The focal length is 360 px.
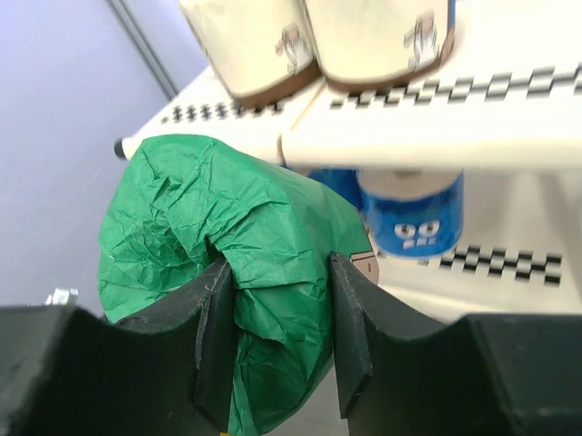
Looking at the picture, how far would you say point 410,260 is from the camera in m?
0.41

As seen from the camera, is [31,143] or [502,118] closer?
[502,118]

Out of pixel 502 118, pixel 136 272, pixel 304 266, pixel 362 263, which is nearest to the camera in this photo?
pixel 304 266

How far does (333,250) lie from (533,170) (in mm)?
150

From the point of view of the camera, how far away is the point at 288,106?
1.103ft

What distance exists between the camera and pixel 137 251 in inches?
5.51

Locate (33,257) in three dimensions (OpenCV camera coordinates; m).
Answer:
(-0.473, 0.073, 0.643)

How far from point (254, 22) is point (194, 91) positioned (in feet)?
0.63

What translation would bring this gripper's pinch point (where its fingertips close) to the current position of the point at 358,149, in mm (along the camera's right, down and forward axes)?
(52, -69, 116)

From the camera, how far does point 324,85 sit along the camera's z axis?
1.121ft

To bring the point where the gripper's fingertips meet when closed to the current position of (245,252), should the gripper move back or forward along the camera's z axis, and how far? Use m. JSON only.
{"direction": "back", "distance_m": 0.030}

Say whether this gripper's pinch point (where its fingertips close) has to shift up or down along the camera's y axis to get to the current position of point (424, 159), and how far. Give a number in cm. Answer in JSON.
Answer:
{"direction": "up", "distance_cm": 5.8}

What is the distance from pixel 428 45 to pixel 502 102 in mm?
79

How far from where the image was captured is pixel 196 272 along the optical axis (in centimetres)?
13.9

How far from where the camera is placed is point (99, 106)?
2.428ft

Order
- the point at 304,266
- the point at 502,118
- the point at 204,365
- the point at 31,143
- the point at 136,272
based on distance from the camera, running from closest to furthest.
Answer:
the point at 204,365 → the point at 304,266 → the point at 136,272 → the point at 502,118 → the point at 31,143

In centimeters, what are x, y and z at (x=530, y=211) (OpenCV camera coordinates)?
(27.1, -0.7, 40.1)

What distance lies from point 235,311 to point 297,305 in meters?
0.02

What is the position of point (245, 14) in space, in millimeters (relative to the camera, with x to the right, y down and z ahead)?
(-39, -169, 294)

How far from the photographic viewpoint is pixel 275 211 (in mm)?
120

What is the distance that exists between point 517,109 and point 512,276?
203 mm

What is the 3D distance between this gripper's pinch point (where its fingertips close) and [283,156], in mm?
169

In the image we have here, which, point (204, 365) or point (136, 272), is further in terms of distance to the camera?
point (136, 272)

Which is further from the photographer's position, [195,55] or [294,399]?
[195,55]

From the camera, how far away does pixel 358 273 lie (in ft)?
0.37

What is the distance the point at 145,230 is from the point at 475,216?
1.304ft

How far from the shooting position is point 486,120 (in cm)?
22.4
